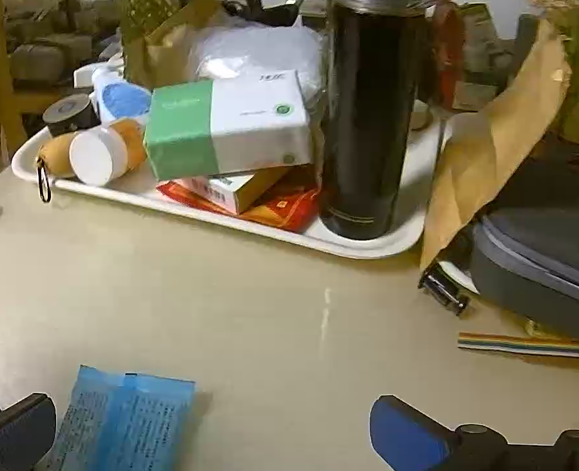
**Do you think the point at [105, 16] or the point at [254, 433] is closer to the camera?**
The point at [254, 433].

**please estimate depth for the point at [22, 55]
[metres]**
0.824 m.

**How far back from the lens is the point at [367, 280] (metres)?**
0.372 m.

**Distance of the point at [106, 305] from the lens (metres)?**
0.346 m.

